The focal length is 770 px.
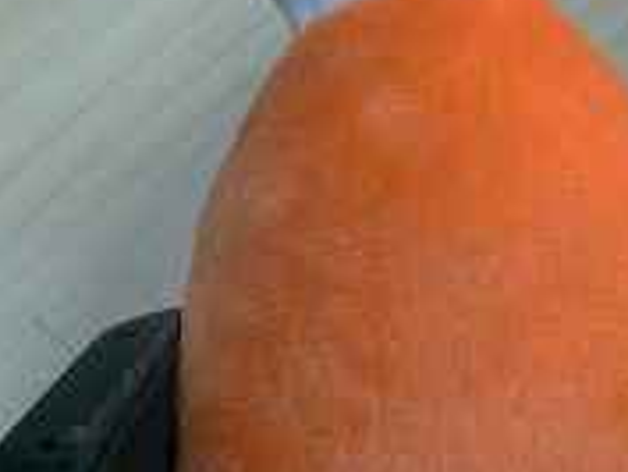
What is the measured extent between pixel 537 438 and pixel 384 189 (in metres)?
0.03

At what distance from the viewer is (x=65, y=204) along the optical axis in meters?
0.18

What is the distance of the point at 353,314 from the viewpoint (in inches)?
2.73

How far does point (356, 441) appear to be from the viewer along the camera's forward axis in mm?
65

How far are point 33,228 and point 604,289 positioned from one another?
14.4cm

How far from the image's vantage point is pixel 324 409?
0.221ft

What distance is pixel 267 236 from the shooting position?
0.08 m

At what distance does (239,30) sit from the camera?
0.665 ft

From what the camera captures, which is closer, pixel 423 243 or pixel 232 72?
pixel 423 243

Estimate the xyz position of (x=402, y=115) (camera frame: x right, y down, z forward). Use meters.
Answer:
(0.009, -0.012, 0.076)

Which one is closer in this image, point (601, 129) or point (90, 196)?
point (601, 129)

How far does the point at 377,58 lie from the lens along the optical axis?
81mm

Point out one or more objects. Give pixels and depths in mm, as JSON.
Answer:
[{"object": "orange plush toy", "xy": [459, 349], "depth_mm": 66}]

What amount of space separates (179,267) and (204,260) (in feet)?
0.31

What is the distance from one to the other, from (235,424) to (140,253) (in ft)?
0.37

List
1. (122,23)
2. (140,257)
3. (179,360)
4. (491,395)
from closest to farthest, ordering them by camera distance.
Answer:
(491,395), (179,360), (140,257), (122,23)

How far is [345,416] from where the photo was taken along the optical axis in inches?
2.62

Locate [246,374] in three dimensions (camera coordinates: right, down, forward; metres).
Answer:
(-0.006, 0.013, 0.073)
